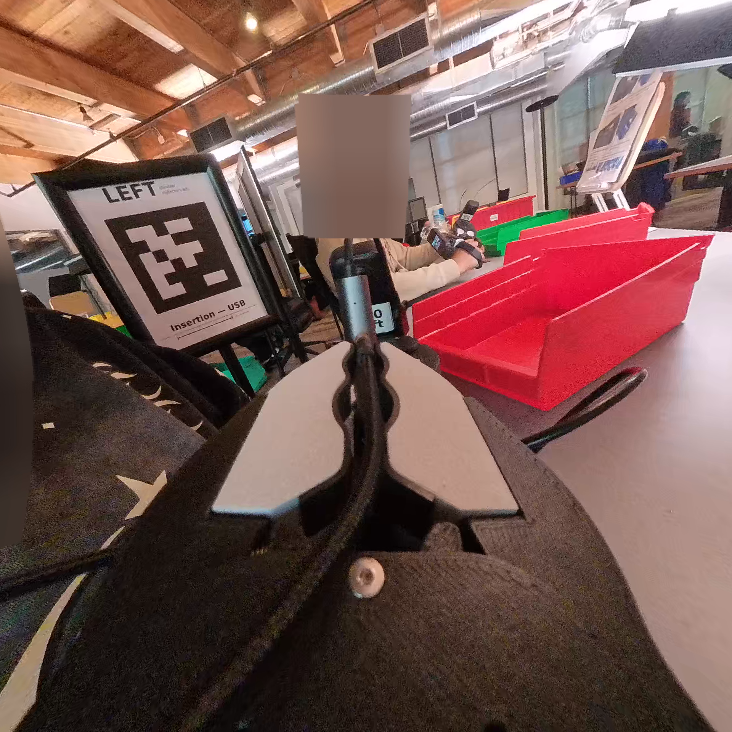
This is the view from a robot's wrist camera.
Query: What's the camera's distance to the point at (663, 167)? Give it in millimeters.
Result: 3275 millimeters
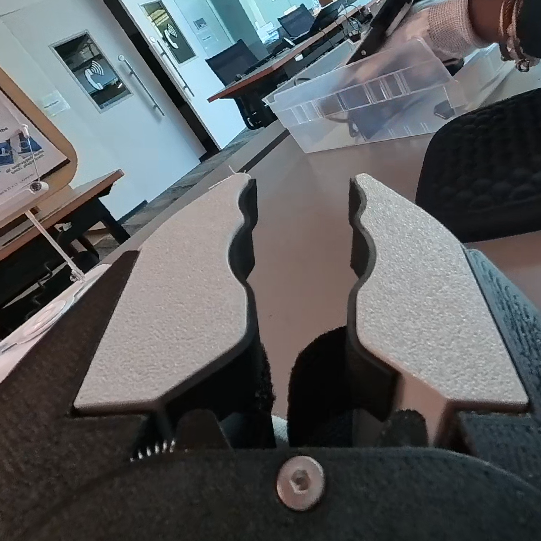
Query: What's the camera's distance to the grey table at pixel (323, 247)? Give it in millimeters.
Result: 341 millimeters
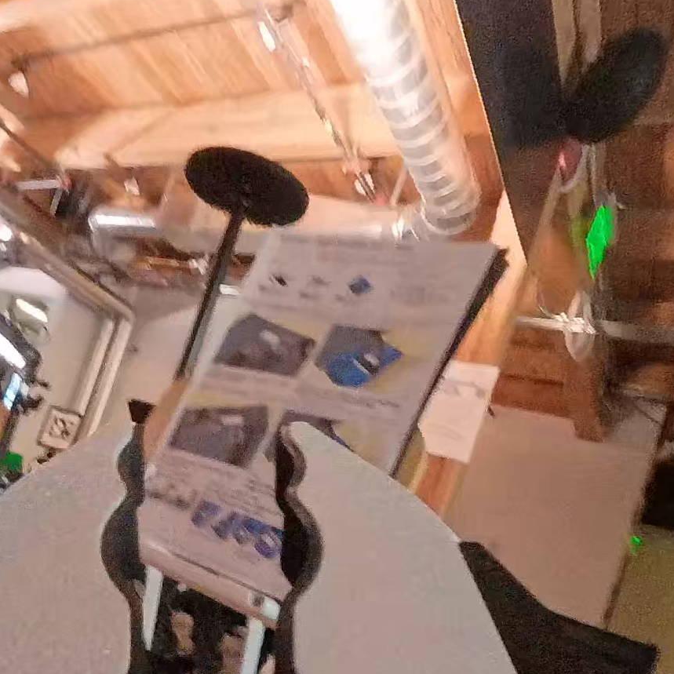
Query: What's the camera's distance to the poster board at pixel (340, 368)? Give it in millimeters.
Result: 691 millimeters
